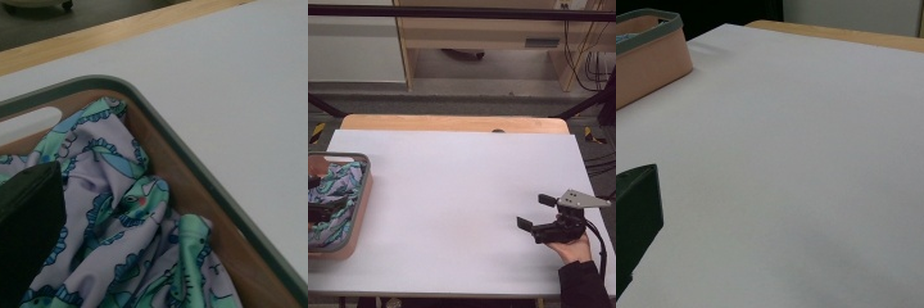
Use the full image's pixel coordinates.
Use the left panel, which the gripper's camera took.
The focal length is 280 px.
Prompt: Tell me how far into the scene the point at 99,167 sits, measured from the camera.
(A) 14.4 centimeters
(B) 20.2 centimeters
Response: B

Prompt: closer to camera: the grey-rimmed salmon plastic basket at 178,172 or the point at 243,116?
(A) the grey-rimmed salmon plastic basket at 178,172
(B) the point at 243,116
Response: A

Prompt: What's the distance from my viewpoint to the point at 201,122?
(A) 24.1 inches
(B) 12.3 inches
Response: B

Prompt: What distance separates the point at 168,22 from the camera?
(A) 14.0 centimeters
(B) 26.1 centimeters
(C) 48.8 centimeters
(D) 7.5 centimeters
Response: C

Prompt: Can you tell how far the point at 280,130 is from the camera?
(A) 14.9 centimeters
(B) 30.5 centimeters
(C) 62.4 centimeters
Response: B

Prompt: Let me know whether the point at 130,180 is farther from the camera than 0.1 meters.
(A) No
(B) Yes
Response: B

